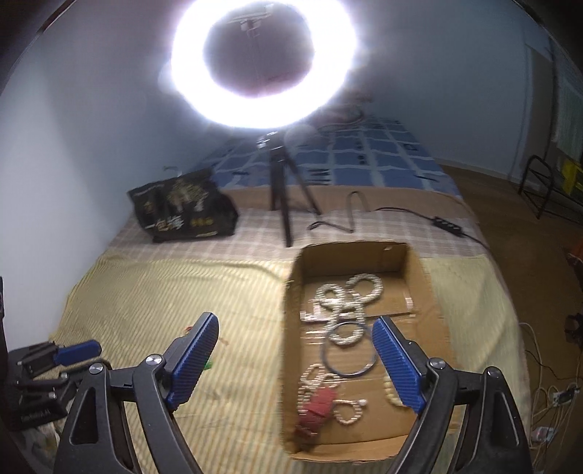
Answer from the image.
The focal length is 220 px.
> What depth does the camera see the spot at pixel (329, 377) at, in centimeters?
Approximately 23.3 cm.
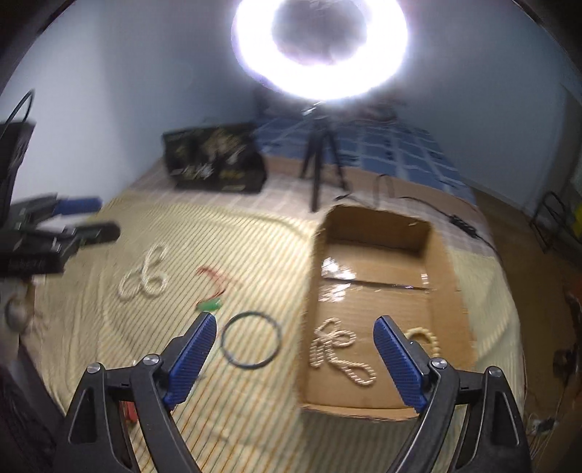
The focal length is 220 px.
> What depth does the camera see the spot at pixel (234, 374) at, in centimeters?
Approximately 21.2 cm.
